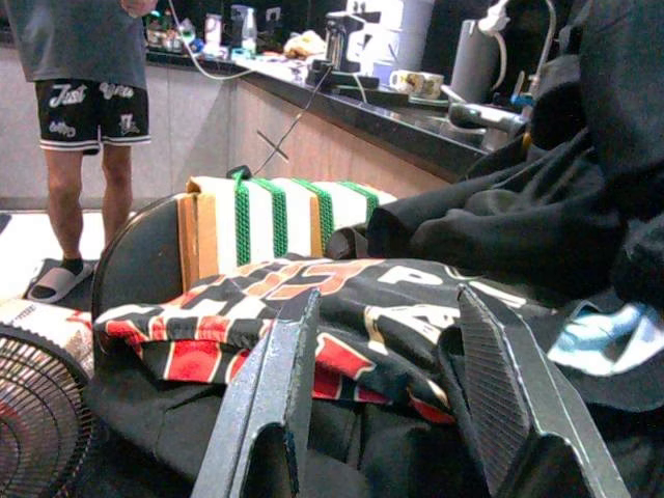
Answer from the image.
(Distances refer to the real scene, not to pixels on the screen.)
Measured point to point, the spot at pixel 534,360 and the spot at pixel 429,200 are two hundred fifteen millimetres apart.
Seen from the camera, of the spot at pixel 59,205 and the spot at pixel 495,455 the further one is the spot at pixel 59,205.
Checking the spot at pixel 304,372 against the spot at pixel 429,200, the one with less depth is the spot at pixel 304,372.
